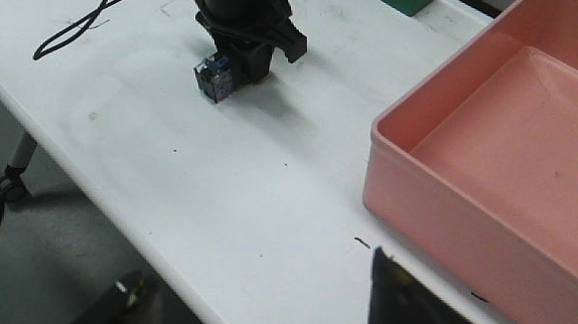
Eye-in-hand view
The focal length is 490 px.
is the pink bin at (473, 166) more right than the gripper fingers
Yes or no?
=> Yes.
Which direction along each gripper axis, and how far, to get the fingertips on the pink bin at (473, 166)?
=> Right 19.8 cm; down 8.9 cm; forward 33.3 cm.
